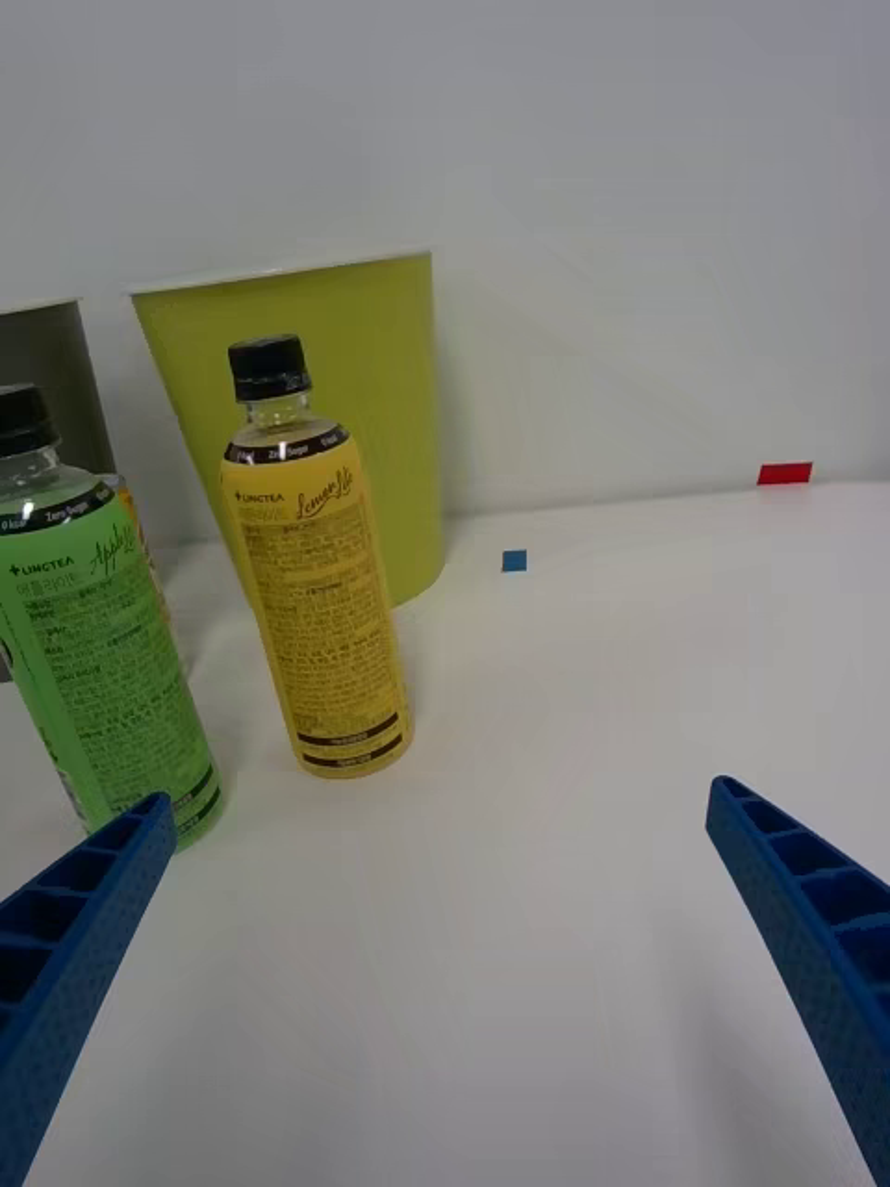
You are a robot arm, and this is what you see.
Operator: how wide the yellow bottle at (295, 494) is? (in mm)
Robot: 58 millimeters
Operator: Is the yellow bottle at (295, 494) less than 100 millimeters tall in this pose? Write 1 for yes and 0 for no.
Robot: 0
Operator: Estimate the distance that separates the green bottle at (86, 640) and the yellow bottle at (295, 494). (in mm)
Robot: 98 millimeters
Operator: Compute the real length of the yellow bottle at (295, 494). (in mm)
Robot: 206 millimeters
